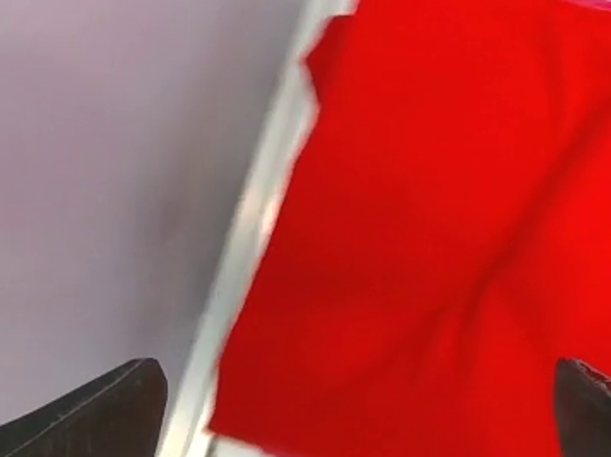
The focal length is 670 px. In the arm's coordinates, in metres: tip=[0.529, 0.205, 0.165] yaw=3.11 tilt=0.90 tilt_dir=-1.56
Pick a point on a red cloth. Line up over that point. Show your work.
Red cloth: at (539, 178)
Going straight down, the gripper lands at: (384, 339)
Error right in the picture ≈ 0.064 m
Error up in the picture ≈ 0.066 m
Picture right, in the arm's axes = (cos(yaw), sin(yaw)) = (cos(3.11), sin(3.11)) = (-1.000, 0.032)
Picture up, in the arm's axes = (-sin(yaw), cos(yaw)) = (-0.032, -1.000)
Move = error right · picture right + error up · picture up = 0.064 · (-1.000, 0.032) + 0.066 · (-0.032, -1.000) = (-0.066, -0.064) m
Goal = tip + move = (0.529, 0.205) + (-0.066, -0.064) = (0.463, 0.141) m
Length of the move = √((-0.066)² + (-0.064)²) = 0.092 m
Lined up before the move (within 0.02 m)? 0.092 ≥ 0.02, so no
